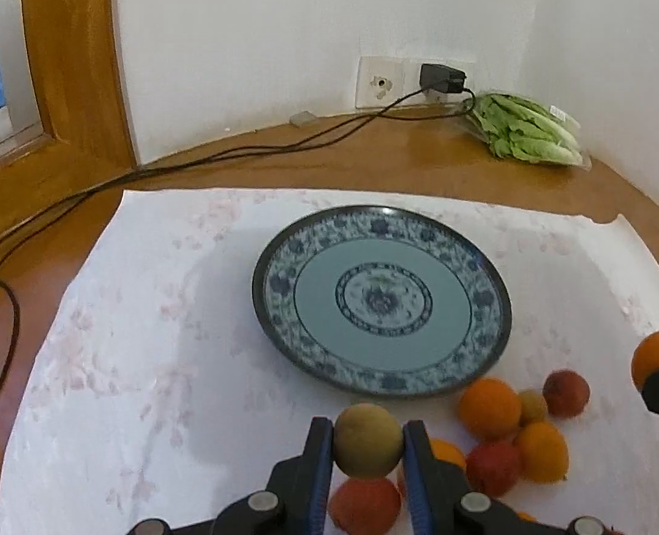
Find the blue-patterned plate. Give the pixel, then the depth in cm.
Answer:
(382,300), 25.5 cm

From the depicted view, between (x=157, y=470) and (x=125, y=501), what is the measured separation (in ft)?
0.09

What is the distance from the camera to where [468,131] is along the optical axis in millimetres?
509

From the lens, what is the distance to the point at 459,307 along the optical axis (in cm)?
25.4

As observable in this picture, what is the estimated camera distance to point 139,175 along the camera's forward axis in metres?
0.40

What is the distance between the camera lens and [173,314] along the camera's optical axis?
0.24m

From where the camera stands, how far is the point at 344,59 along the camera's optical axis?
49.6 cm

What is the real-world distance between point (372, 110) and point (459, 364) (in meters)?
0.48

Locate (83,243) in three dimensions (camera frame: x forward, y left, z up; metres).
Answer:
(0.315, 0.242, 0.034)

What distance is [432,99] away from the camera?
24.02 inches

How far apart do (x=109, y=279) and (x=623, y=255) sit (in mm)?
510

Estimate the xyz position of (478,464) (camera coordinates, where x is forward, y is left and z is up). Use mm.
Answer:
(153, -72, -94)

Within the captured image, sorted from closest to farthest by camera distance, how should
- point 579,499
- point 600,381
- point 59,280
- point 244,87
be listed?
1. point 579,499
2. point 600,381
3. point 59,280
4. point 244,87

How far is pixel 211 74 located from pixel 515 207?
1.302 ft

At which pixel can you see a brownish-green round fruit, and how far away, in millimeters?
[368,442], 103 millimeters

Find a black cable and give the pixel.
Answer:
(195, 166)

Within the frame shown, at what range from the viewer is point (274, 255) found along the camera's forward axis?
0.27 m

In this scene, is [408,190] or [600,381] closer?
[600,381]

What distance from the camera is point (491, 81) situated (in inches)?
25.92

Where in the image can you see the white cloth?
(430, 417)

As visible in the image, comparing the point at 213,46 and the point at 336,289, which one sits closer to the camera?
the point at 336,289
